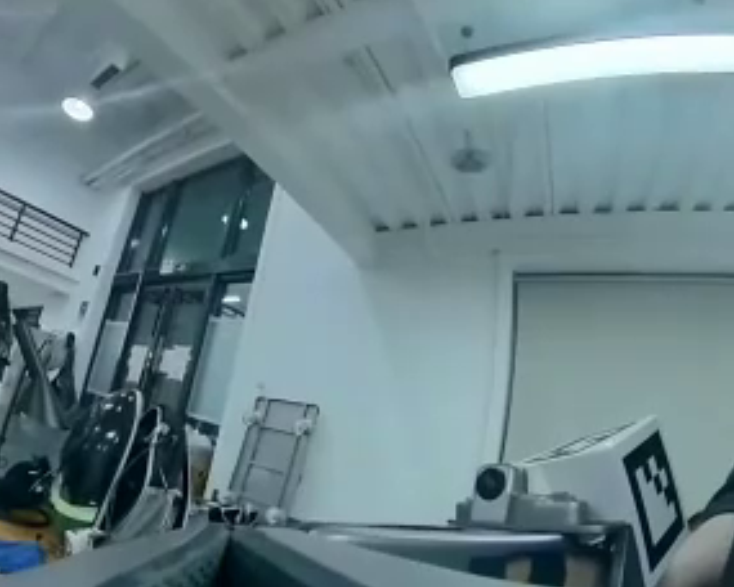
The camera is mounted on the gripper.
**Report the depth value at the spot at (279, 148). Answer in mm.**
Roughly 2202 millimetres.

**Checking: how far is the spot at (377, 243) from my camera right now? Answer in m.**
Approximately 3.48 metres.

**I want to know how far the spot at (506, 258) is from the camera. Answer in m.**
Estimated at 3.12 metres.

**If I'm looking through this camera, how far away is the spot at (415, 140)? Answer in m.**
2.36 metres, roughly.

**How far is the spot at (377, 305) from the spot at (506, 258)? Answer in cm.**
~106 centimetres

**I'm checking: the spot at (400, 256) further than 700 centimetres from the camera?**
no

